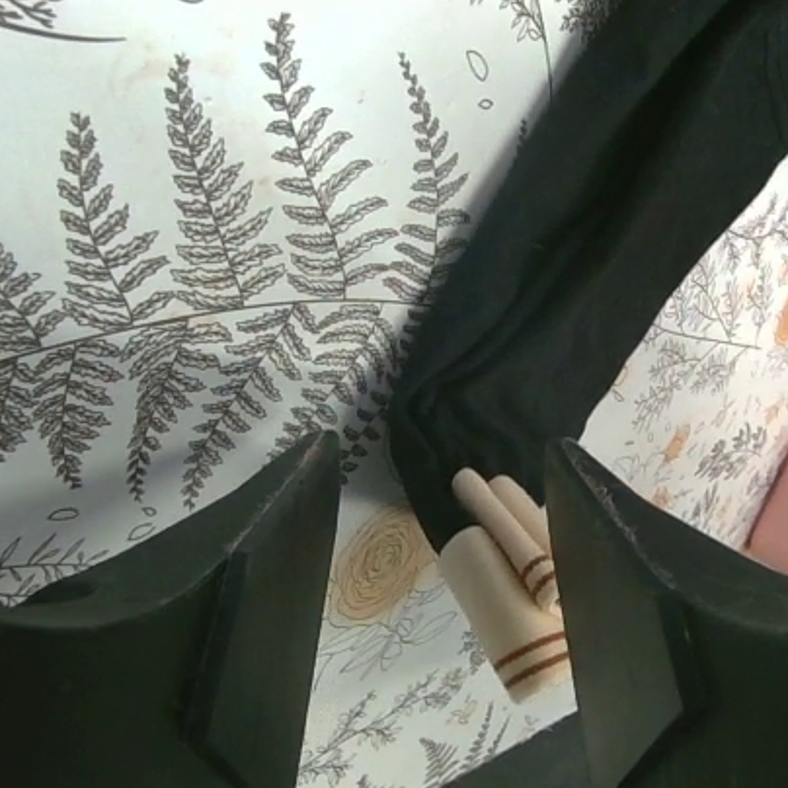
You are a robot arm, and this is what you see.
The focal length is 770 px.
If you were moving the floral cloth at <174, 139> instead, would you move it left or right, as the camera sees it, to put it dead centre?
right
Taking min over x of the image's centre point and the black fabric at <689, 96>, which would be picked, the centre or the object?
the centre
